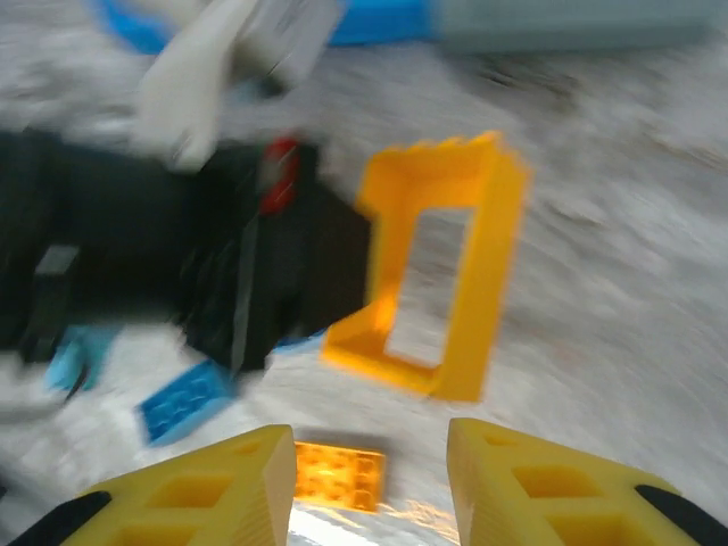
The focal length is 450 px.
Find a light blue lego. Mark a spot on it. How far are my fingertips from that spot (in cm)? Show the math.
Where the fingertips would meet: at (370, 441), depth ≈ 9.3 cm
Light blue lego: at (200, 393), depth ≈ 29.5 cm
Forward = object depth - fingertip depth = 29.5 - 9.3 = 20.2 cm
Right of the fingertips ≈ -11.1 cm
Down from the fingertips ≈ 4.4 cm
Straight-line distance = √(forward² + right² + down²) = √(20.2² + (-11.1)² + 4.4²) = 23.5 cm
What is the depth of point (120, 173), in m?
0.112
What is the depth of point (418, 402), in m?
0.263
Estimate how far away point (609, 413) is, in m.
0.228
